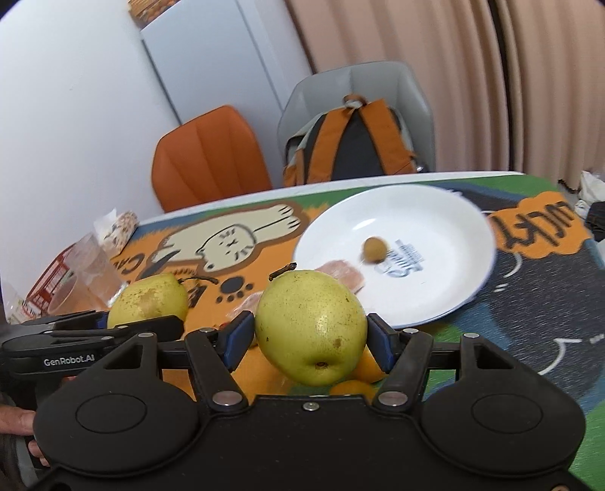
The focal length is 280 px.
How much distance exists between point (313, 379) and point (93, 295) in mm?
450

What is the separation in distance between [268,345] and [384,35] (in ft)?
4.83

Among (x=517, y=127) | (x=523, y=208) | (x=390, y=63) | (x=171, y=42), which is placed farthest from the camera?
(x=517, y=127)

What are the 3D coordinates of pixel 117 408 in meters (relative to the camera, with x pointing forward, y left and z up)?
(0.043, 0.043, -0.035)

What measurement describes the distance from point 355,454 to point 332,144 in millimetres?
716

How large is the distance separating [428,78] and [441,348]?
57.59 inches

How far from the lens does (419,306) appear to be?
0.24m

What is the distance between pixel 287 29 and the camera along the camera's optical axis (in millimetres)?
1009

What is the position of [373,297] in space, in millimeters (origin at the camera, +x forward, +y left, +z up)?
(267, -61, -47)

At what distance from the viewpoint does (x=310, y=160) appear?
0.71 metres

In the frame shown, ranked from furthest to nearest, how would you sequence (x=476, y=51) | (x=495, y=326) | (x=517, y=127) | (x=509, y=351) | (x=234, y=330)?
(x=517, y=127) → (x=476, y=51) → (x=495, y=326) → (x=509, y=351) → (x=234, y=330)

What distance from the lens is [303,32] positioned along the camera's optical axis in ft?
3.64

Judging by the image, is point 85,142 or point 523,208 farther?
point 85,142

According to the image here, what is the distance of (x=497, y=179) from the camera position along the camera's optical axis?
352 mm

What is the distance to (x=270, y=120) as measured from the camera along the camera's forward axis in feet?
3.40

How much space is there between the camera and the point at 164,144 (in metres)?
1.02

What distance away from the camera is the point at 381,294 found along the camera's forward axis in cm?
26.8

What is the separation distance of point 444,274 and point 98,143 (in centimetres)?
113.1

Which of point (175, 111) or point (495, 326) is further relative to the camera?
point (175, 111)

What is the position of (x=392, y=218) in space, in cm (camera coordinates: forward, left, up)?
(33.6, -10.0, 3.9)

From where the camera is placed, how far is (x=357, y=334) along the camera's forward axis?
0.12 meters

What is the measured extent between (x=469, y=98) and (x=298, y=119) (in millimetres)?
991

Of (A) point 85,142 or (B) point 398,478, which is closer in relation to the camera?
(B) point 398,478
